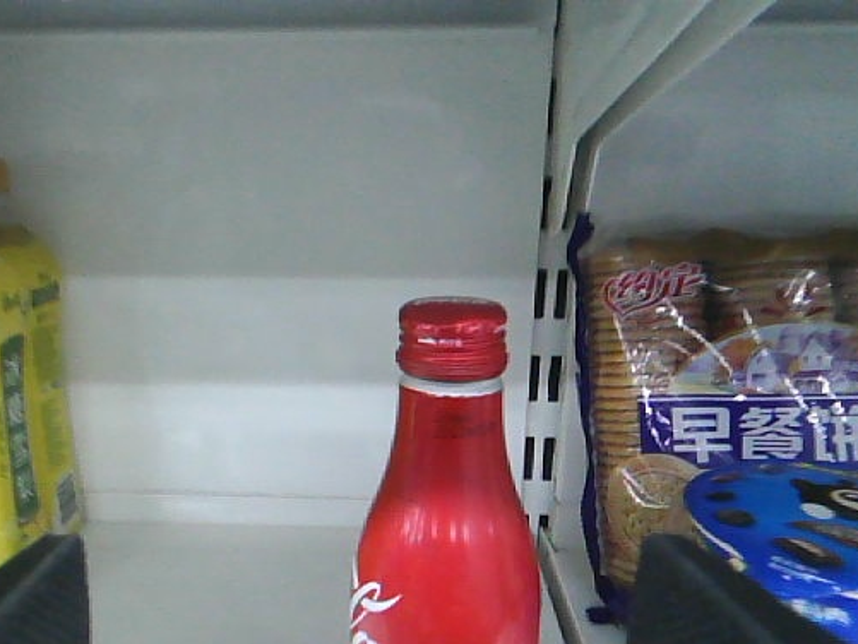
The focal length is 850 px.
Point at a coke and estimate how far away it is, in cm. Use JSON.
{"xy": [444, 574], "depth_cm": 22.6}
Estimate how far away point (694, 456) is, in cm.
39.7
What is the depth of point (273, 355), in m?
0.51
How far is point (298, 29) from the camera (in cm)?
45.2
